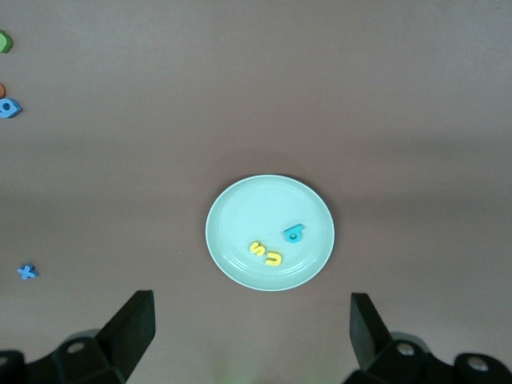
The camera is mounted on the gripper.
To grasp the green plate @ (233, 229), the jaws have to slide left.
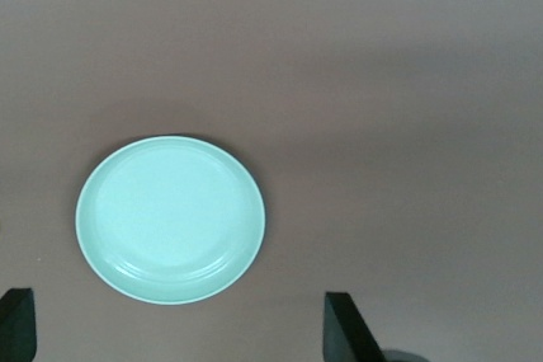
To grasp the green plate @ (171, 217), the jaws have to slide left.
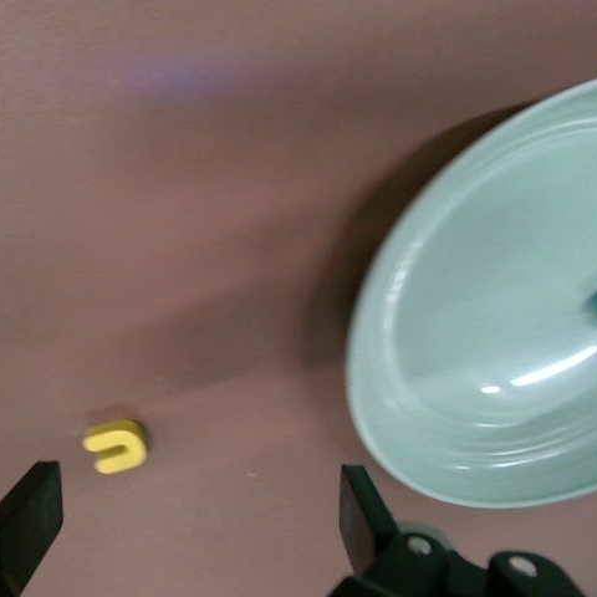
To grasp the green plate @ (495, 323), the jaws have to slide right.
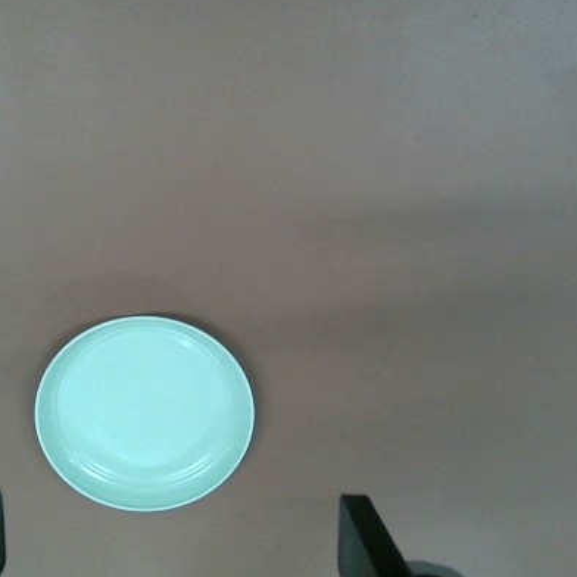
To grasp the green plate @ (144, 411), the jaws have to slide left.
